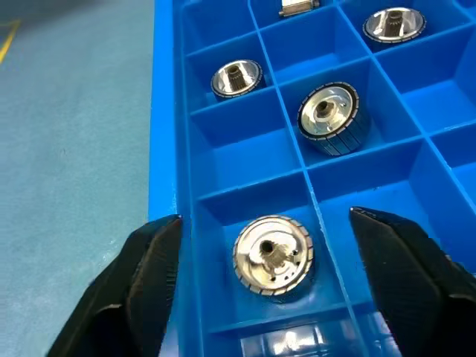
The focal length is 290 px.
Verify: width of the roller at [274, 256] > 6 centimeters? No.
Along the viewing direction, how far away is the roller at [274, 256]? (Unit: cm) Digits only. 12.8
